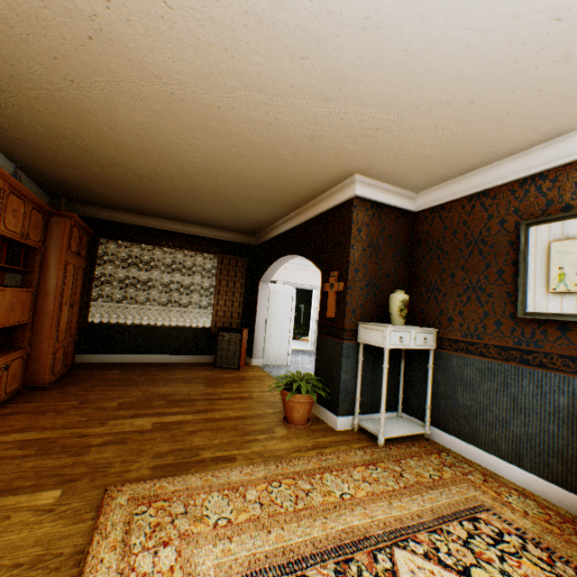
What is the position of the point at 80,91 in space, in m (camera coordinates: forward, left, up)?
(2.53, 1.82, 1.73)

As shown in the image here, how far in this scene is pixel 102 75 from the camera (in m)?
2.32

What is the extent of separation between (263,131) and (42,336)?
417 centimetres

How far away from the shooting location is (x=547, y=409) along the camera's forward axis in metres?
2.56

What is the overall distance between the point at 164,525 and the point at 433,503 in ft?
6.53

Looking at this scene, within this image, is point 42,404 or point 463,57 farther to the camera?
point 42,404

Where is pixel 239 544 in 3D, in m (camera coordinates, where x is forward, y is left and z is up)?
(1.72, 0.29, -1.53)

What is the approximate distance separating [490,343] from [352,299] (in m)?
1.54

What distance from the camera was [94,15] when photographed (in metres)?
1.82

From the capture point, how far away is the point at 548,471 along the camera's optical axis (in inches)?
98.9

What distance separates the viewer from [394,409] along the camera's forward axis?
400 centimetres

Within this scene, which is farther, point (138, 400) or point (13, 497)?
point (138, 400)

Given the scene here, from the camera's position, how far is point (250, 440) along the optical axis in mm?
3143

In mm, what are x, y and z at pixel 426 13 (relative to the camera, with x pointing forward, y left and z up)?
(1635, -784, 1561)

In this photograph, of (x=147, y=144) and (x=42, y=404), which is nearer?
(x=147, y=144)

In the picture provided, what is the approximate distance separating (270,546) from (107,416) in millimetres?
2653

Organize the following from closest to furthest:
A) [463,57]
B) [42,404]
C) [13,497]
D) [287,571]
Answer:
[287,571] → [463,57] → [13,497] → [42,404]

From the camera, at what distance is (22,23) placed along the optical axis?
1.92 metres

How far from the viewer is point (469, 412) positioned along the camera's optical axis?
318 centimetres

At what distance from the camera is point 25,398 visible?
3.75 meters

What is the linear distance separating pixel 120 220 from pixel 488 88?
653cm

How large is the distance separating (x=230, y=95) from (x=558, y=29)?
2181 millimetres

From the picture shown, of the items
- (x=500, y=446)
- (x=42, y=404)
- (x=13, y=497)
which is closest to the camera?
(x=13, y=497)
